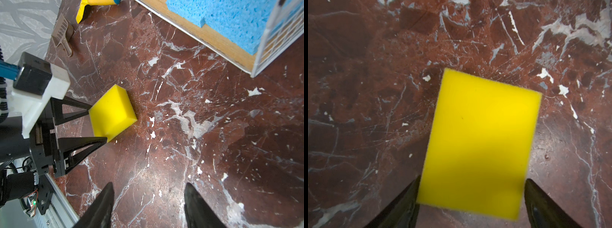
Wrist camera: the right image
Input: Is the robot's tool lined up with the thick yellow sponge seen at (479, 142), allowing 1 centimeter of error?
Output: nope
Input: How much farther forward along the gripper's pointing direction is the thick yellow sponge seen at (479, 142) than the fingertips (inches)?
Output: 0.3 inches
